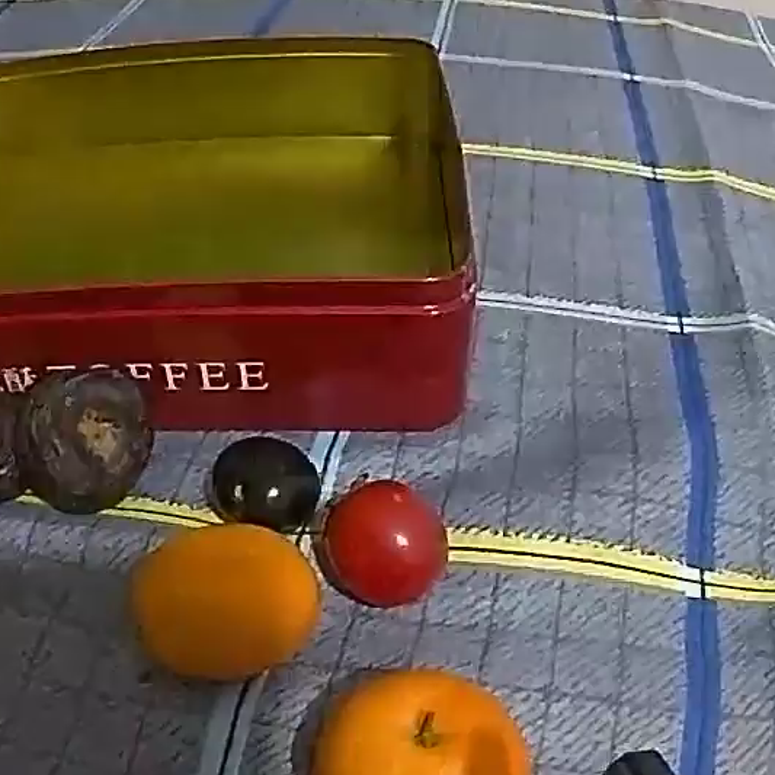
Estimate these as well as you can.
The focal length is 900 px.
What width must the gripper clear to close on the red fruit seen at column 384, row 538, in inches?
My estimate is 1.2 inches.

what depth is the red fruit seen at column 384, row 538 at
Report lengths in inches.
Around 7.9 inches.

